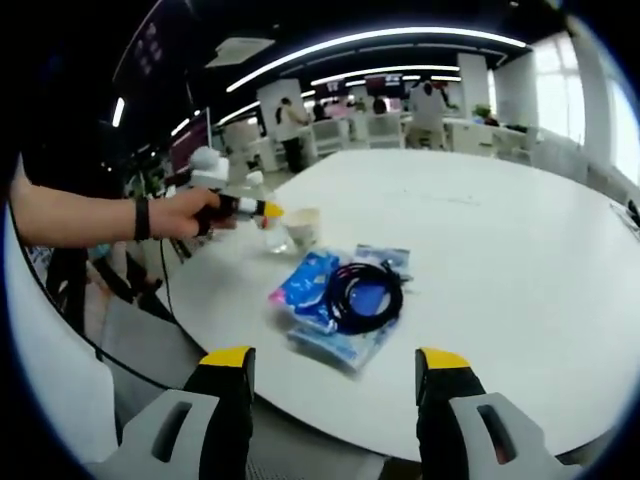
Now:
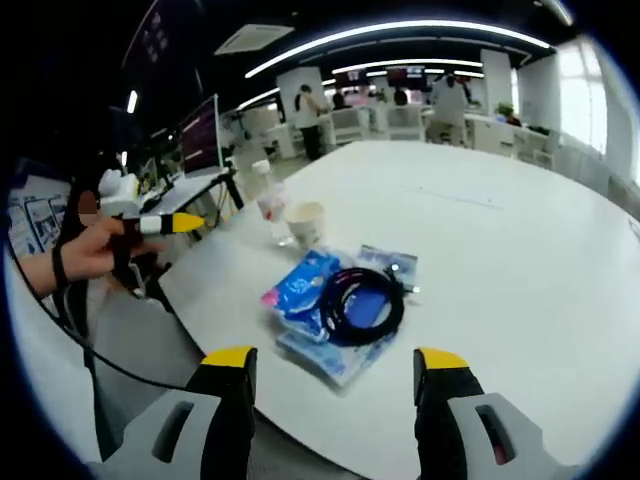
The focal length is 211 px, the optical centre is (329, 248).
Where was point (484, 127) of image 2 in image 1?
[462, 130]
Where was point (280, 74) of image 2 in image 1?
[260, 87]
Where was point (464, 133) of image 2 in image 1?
[443, 137]
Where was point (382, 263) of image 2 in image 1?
[378, 258]
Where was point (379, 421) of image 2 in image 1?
[395, 399]
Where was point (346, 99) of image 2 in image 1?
[326, 110]
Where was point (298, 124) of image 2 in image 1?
[279, 137]
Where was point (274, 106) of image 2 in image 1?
[254, 120]
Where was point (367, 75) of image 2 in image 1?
[346, 85]
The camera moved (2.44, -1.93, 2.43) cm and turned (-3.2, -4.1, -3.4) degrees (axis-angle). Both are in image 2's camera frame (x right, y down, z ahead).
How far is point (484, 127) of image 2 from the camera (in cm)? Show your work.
Match in image 1: (462, 130)
Lens distortion: too large to triangulate
Depth ~ 197.1 cm
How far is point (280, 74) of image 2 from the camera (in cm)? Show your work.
Match in image 1: (260, 87)
Lens distortion: too large to triangulate
Depth ~ 344.4 cm
